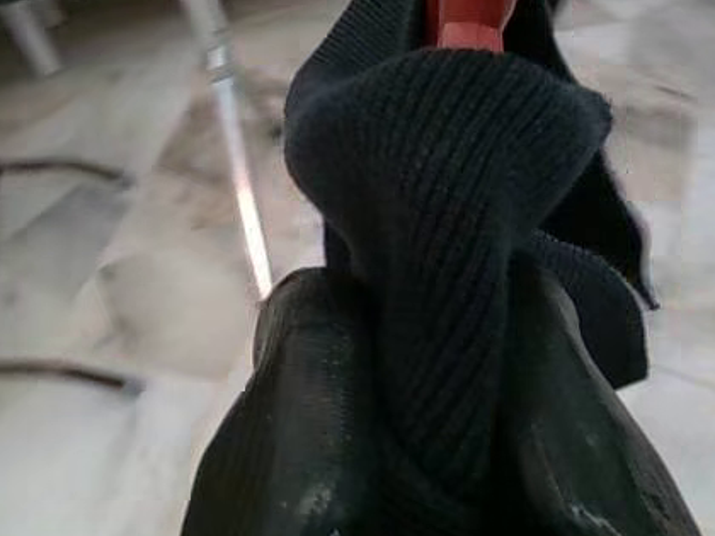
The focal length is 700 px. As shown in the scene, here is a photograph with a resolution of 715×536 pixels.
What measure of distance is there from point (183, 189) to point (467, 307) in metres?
1.15

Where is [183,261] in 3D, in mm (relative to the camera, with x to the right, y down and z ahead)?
(-267, -10, 1049)

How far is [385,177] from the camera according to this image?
0.213 ft

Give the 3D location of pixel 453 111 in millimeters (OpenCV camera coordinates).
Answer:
(9, -14, 62)

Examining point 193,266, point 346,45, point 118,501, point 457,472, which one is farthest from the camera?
point 193,266

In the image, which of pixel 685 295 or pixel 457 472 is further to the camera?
pixel 685 295

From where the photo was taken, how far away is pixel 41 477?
2.766ft

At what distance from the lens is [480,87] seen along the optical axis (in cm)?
6.3

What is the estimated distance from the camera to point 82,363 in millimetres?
938

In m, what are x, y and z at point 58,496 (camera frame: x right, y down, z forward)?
(-0.360, 0.275, 0.826)

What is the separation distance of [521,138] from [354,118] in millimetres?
16

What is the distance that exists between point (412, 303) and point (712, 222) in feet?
3.44

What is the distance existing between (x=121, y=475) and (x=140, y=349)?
178 mm

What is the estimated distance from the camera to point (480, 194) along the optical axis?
0.202 feet

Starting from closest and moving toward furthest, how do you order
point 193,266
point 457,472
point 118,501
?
point 457,472 → point 118,501 → point 193,266

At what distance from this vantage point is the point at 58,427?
87.9 centimetres

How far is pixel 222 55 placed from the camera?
85.9 cm

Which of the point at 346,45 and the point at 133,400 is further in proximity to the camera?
the point at 133,400

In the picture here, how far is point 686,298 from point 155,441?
0.71m

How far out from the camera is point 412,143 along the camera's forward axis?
0.06 metres

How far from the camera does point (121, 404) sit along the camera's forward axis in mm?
892

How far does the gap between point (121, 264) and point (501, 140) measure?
1067mm
